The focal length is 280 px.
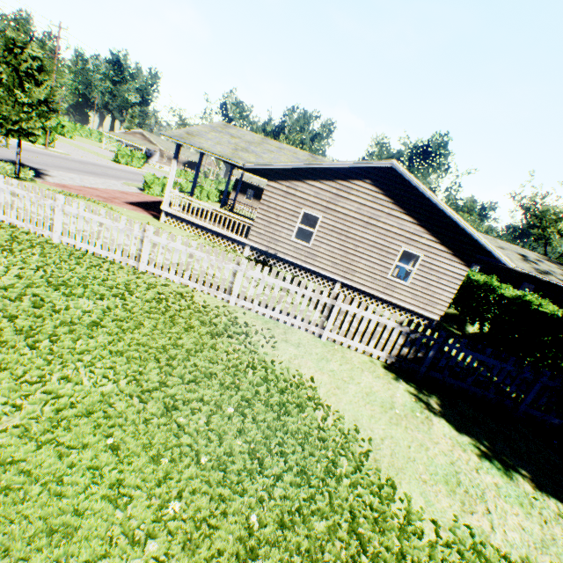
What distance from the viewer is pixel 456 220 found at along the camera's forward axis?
473 inches

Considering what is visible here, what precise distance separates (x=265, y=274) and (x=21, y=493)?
5.16m

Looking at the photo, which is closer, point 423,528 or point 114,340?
point 423,528

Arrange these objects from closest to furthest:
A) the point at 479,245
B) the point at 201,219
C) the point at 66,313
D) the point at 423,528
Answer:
the point at 423,528 < the point at 66,313 < the point at 479,245 < the point at 201,219

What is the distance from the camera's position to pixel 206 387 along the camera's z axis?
3.95m

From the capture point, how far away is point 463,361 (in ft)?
21.6

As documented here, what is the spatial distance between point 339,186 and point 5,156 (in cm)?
2431

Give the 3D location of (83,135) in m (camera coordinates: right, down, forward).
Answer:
(-52.23, -38.34, 74.12)

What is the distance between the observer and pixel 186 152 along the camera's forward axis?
7581 centimetres

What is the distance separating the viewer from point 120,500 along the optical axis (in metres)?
2.44

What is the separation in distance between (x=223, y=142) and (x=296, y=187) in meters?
4.98

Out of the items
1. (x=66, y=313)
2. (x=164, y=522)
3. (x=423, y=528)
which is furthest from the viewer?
(x=66, y=313)

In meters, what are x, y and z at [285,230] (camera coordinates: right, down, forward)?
(0.20, -2.56, 14.02)

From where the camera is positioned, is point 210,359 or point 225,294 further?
point 225,294

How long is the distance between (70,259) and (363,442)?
732cm

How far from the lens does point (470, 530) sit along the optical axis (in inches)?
132

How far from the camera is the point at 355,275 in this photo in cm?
1386

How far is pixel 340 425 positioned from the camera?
14.1 ft

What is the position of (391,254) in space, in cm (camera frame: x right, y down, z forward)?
(519, -127, 1333)

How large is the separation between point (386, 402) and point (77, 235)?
822 cm

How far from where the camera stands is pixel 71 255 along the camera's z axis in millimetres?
6945

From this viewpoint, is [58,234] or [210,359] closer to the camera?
[210,359]

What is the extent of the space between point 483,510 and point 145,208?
20.2 metres
